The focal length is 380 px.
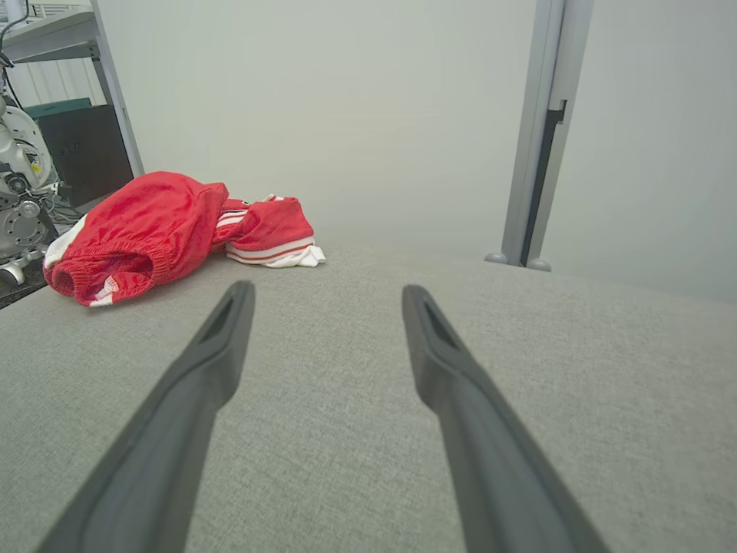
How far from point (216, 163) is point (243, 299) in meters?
0.946

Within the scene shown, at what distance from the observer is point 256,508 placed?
0.189 meters

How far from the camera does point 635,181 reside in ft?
1.876

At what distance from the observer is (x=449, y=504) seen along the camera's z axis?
189 mm

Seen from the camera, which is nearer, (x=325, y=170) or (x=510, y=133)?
(x=510, y=133)

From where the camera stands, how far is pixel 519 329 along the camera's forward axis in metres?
0.308

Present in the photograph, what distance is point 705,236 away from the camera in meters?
0.561

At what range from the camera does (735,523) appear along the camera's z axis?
178mm

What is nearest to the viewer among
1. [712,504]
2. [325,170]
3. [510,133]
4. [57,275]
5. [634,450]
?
[712,504]

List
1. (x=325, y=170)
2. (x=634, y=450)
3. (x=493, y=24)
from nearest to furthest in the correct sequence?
(x=634, y=450), (x=493, y=24), (x=325, y=170)

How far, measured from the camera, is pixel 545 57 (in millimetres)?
554

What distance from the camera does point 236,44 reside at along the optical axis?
74.4cm

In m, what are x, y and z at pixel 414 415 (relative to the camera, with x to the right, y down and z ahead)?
(0.027, 0.084, 0.234)

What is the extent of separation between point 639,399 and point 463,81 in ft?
1.741

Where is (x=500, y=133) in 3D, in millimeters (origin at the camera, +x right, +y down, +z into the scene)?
(211, -230, 619)

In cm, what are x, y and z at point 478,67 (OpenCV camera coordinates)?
(16.9, -32.3, 59.0)

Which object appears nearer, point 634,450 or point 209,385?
point 209,385

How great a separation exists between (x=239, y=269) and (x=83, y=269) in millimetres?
153

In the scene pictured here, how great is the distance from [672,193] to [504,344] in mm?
454

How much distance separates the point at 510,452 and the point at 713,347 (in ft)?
1.059

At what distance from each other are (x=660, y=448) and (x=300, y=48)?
769 mm

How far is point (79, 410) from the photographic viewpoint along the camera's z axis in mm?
244

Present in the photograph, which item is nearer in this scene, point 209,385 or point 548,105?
point 209,385
